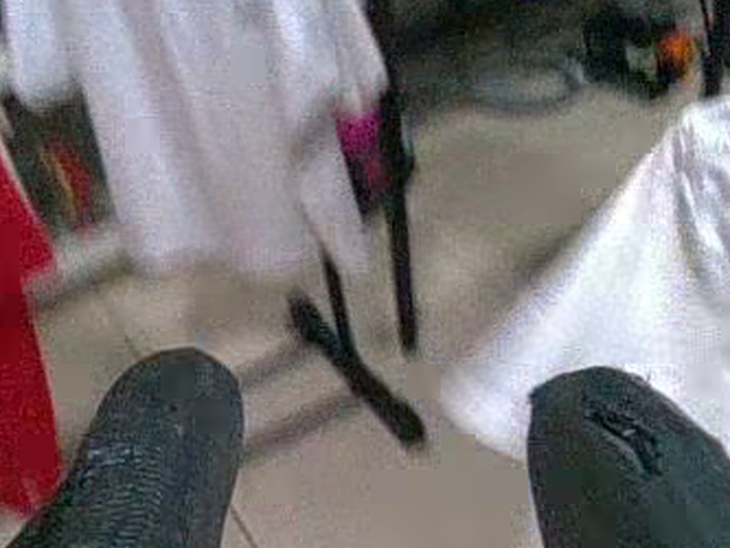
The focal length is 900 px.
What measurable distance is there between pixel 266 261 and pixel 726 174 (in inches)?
30.87

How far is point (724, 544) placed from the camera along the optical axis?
2.64 inches

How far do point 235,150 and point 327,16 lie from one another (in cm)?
19.5

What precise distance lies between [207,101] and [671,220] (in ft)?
2.349

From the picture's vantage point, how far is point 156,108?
3.354 ft

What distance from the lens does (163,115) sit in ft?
3.367

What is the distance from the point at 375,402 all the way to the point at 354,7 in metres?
0.555

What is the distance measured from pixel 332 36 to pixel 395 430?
0.546 m

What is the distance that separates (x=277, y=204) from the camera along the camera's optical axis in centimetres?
103.4

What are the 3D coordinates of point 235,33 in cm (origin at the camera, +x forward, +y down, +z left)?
(93.3, -24.7, 13.5)

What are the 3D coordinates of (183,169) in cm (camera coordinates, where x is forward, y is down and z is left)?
(105.8, -12.3, 21.8)

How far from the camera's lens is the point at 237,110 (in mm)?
979

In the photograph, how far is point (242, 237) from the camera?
3.509 ft

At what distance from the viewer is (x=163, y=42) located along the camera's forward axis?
3.156ft

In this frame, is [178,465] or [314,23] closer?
[178,465]

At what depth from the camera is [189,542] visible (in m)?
0.067

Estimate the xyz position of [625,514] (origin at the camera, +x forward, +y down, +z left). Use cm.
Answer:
(7.5, 2.0, -2.2)

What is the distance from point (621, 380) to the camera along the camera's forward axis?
92mm

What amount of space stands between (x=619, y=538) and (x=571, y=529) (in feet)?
0.042
